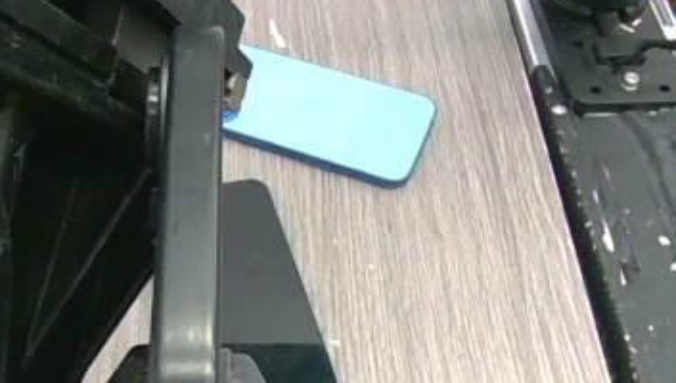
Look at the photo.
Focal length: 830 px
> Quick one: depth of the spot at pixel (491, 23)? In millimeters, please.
Its depth is about 573mm.
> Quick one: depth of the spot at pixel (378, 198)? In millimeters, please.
Its depth is about 470mm.
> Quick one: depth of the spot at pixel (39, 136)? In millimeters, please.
Its depth is about 126mm.
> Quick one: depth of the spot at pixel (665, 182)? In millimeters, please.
Its depth is about 494mm.
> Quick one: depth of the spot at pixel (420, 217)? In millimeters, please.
Its depth is about 464mm.
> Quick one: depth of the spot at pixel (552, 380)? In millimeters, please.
Its depth is about 409mm.
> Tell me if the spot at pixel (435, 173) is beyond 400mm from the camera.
yes
